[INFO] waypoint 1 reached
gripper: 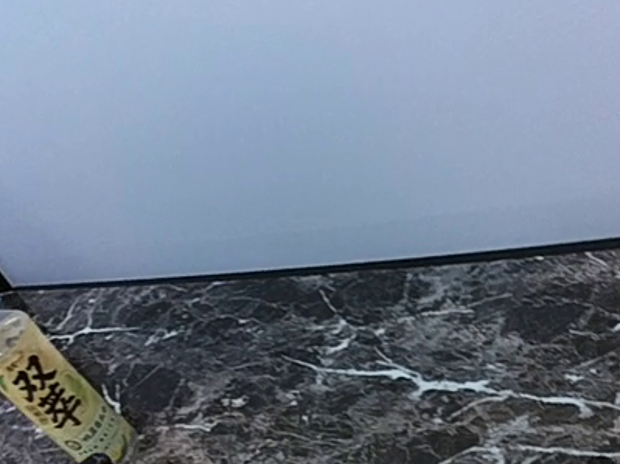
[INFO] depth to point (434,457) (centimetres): 35.4
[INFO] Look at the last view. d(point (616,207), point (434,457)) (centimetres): 29.0
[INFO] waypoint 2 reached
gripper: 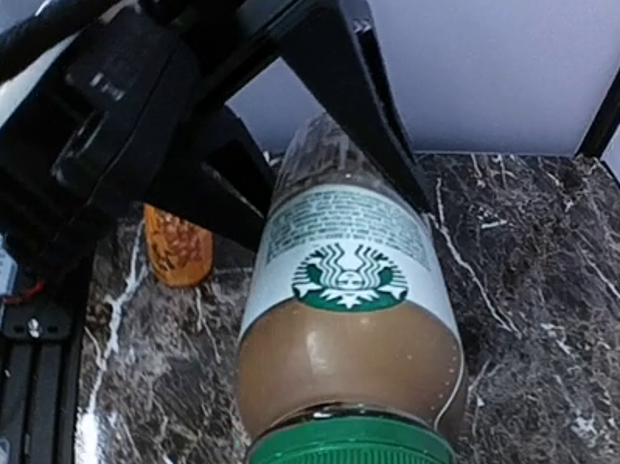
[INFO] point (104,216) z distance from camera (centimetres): 7.7
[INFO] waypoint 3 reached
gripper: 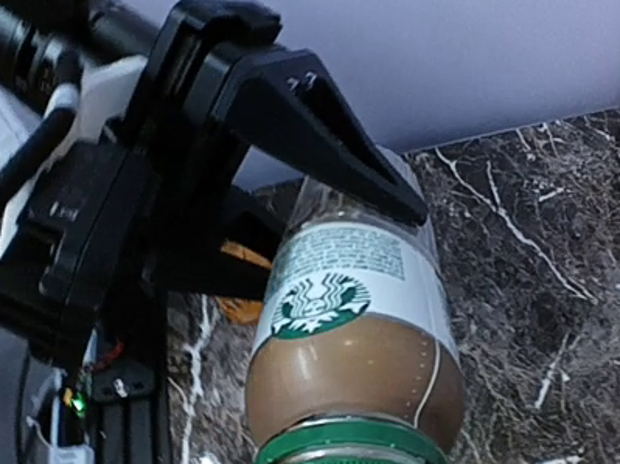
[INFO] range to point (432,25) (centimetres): 59.8
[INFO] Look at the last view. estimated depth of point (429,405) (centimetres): 10.5
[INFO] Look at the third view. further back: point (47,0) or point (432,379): point (47,0)
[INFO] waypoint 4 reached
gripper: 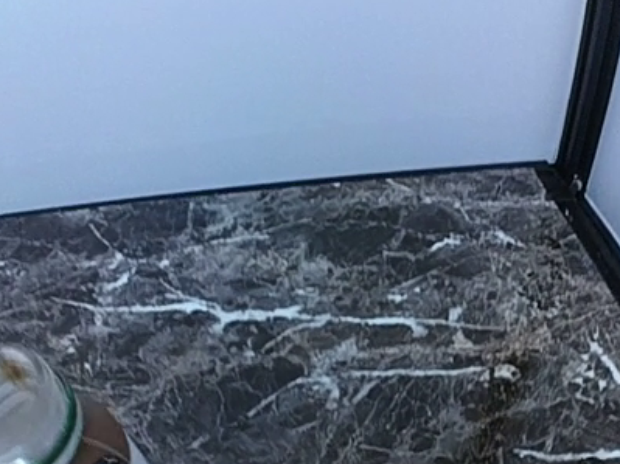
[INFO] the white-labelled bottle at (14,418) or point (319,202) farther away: point (319,202)
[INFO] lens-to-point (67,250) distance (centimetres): 42.7
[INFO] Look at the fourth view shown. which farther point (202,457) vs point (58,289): point (58,289)
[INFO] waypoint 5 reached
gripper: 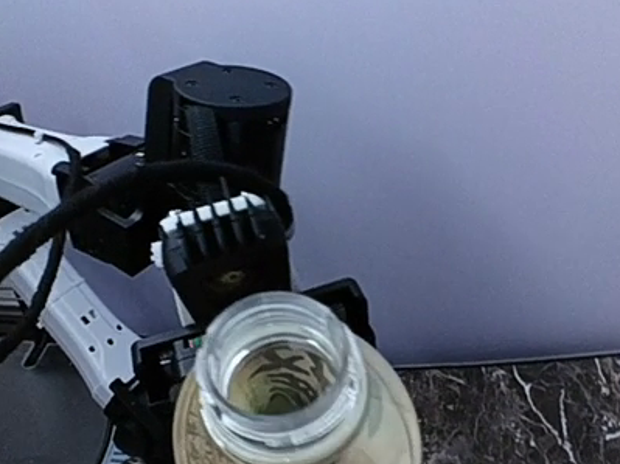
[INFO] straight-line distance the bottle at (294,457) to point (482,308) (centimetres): 60.2
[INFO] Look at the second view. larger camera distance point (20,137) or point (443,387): point (443,387)
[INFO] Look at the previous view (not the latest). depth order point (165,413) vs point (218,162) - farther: point (218,162)
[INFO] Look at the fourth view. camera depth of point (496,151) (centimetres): 50.6
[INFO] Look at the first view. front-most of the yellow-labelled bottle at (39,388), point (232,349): yellow-labelled bottle at (39,388)
